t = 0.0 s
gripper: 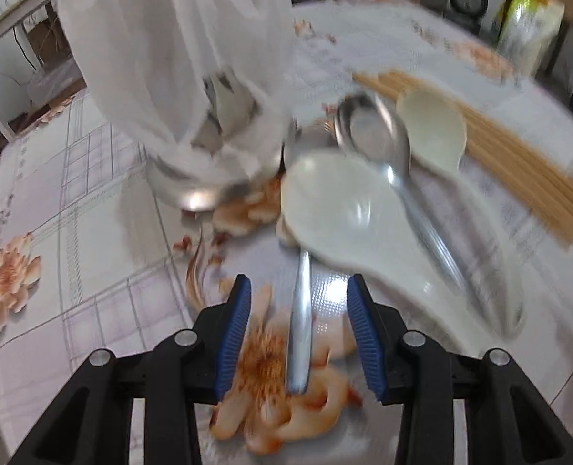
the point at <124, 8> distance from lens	72 mm
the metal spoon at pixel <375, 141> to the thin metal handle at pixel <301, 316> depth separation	31 mm
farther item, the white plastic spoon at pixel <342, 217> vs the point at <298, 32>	the point at <298, 32>
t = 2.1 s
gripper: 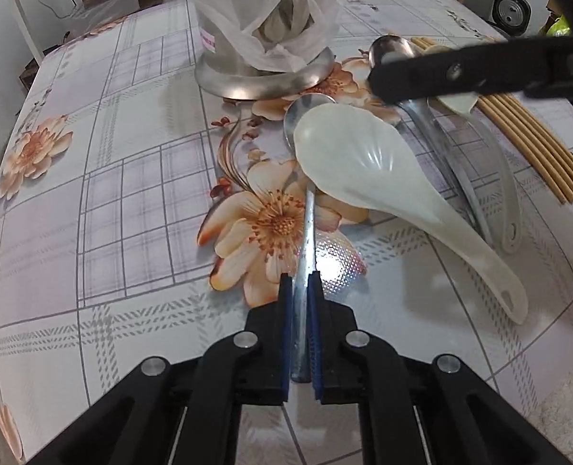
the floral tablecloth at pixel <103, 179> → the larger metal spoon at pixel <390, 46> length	226 mm
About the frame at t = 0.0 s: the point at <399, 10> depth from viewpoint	356 mm
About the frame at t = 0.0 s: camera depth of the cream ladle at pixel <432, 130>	181 mm
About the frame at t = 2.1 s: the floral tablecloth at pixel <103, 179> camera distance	169 mm
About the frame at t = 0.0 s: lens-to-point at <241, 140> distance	156 mm
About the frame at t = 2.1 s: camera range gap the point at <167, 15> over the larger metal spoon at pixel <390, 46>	112 mm
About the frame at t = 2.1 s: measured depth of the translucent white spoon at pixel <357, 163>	160 mm
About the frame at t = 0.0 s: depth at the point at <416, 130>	182 mm
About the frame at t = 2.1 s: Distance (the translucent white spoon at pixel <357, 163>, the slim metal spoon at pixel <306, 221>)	46 mm
